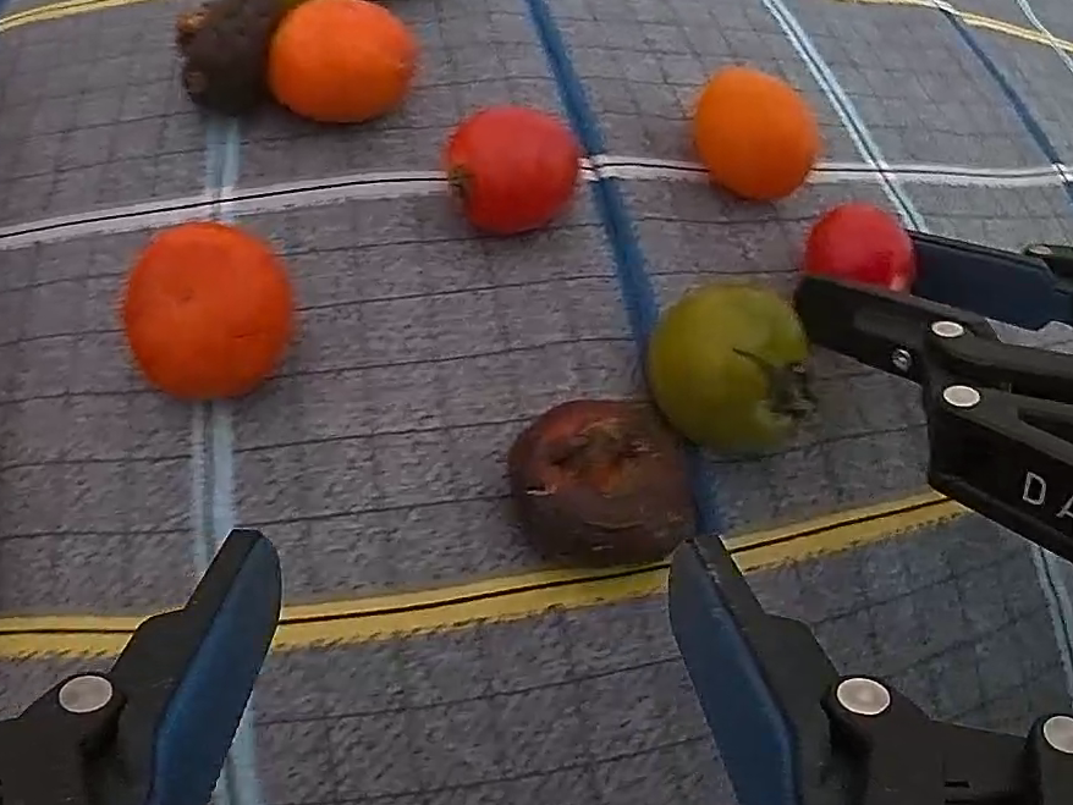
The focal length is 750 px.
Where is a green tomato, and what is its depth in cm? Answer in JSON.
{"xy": [728, 351], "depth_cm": 14.0}
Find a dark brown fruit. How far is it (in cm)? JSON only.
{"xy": [600, 478], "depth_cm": 13.9}
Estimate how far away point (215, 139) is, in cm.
20.0
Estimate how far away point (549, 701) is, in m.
0.13
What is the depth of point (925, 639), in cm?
14.3
